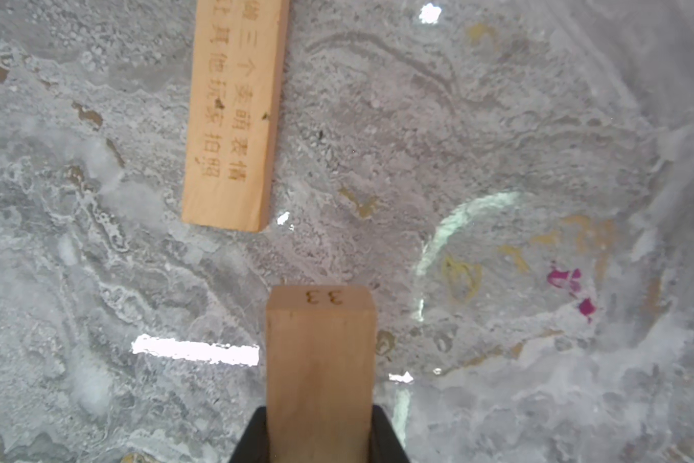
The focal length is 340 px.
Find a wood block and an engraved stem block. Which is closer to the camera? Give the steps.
Wood block: pixel (320, 345), depth ~ 7.8 cm
Engraved stem block: pixel (235, 89), depth ~ 10.1 cm
Depths: 7.8 < 10.1
Closer to the camera: wood block
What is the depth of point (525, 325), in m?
0.12
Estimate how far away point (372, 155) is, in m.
0.12
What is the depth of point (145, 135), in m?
0.12
